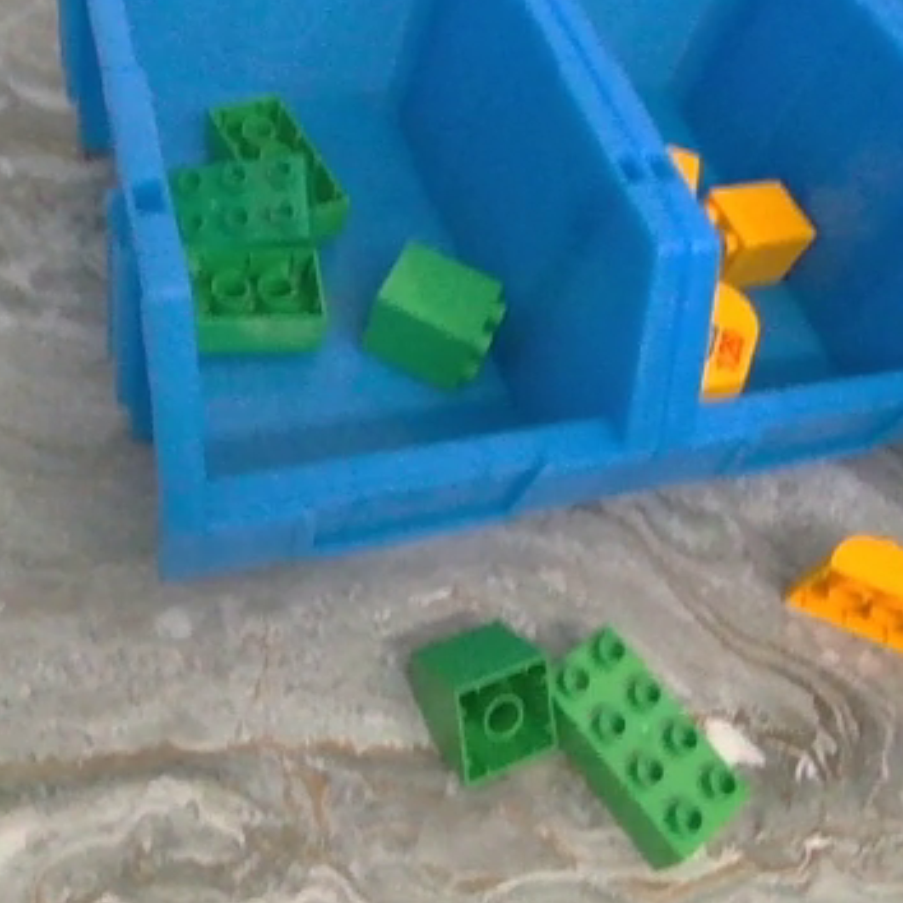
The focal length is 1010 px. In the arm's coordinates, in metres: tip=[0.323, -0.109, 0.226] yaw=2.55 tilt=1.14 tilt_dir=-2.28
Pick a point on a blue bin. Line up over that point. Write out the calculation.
Blue bin: at (491, 39)
Where the gripper would land: below the image
Error right in the image ≈ 0.051 m
Error up in the image ≈ 0.288 m
Image right, in the arm's axes = (cos(yaw), sin(yaw)) = (cos(2.55), sin(2.55)) = (-0.830, 0.558)
Image up, in the arm's axes = (-sin(yaw), cos(yaw)) = (-0.558, -0.830)
Move = error right × image right + error up × image up = 0.051 × (-0.830, 0.558) + 0.288 × (-0.558, -0.830) = (-0.203, -0.211) m
Target = tip + move = (0.323, -0.109) + (-0.203, -0.211) = (0.120, -0.320) m
Distance to move = √((-0.203)² + (-0.211)²) = 0.293 m
Lined up before moving (within 0.02 m)? 0.293 ≥ 0.02, so no
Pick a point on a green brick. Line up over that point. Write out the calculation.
Green brick: at (440, 312)
Where the gripper would land: below the image
Error right in the image ≈ 0.045 m
Error up in the image ≈ 0.202 m
Image right, in the arm's axes = (cos(yaw), sin(yaw)) = (cos(2.55), sin(2.55)) = (-0.830, 0.558)
Image up, in the arm's axes = (-sin(yaw), cos(yaw)) = (-0.558, -0.830)
Move = error right × image right + error up × image up = 0.045 × (-0.830, 0.558) + 0.202 × (-0.558, -0.830) = (-0.150, -0.143) m
Target = tip + move = (0.323, -0.109) + (-0.150, -0.143) = (0.173, -0.252) m
Distance to move = √((-0.150)² + (-0.143)²) = 0.207 m
Lined up before moving (within 0.02 m)? 0.207 ≥ 0.02, so no
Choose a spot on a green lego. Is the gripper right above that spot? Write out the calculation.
Green lego: at (633, 741)
Where the gripper would land: below the image
Error right in the image ≈ 0.108 m
Error up in the image ≈ 0.065 m
Image right, in the arm's axes = (cos(yaw), sin(yaw)) = (cos(2.55), sin(2.55)) = (-0.830, 0.558)
Image up, in the arm's axes = (-sin(yaw), cos(yaw)) = (-0.558, -0.830)
Move = error right × image right + error up × image up = 0.108 × (-0.830, 0.558) + 0.065 × (-0.558, -0.830) = (-0.126, 0.006) m
Target = tip + move = (0.323, -0.109) + (-0.126, 0.006) = (0.197, -0.103) m
Distance to move = √((-0.126)² + 0.006²) = 0.126 m
Lined up (within 0.02 m)? 0.126 ≥ 0.02, so no
